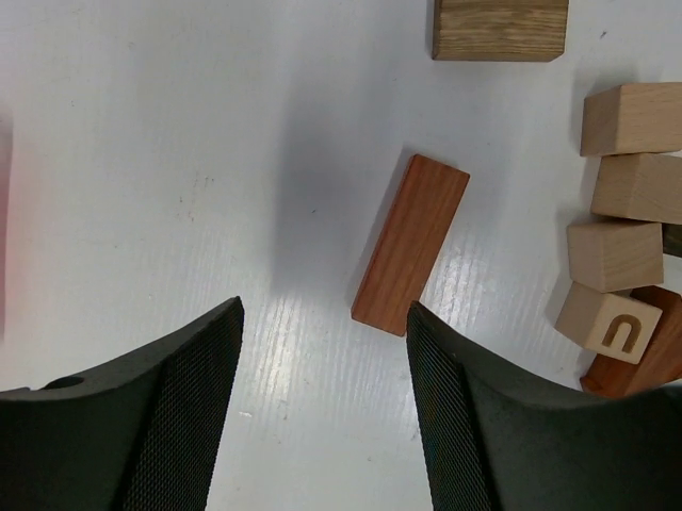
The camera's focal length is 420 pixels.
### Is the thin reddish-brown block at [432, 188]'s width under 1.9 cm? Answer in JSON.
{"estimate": false}

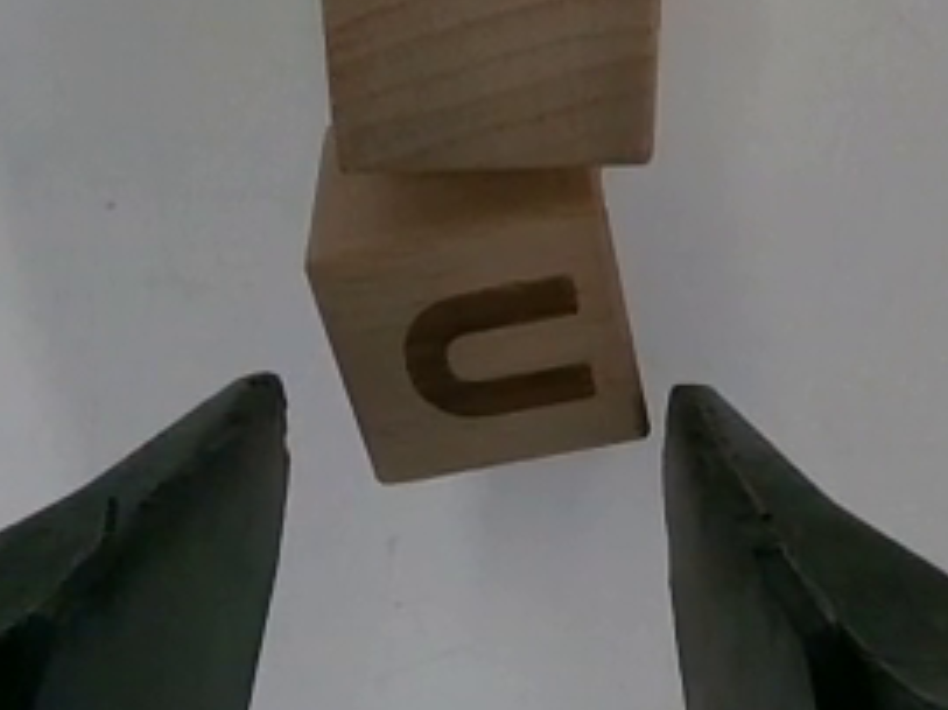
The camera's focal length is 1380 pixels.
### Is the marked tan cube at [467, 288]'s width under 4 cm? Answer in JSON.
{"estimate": true}

